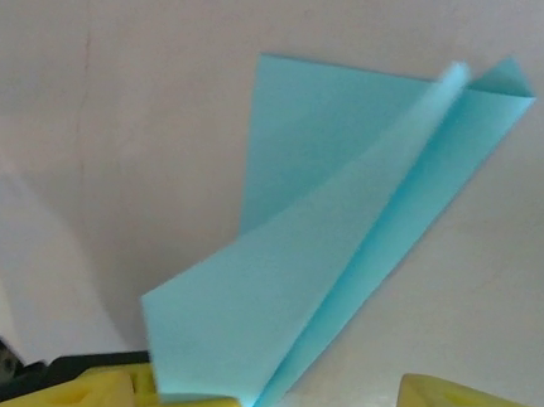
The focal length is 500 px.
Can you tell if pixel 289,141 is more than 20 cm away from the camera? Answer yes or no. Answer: No
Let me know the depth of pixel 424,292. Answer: Approximately 13.9 cm
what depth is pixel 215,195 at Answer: Approximately 19.1 cm
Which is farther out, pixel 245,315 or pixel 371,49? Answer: Pixel 245,315
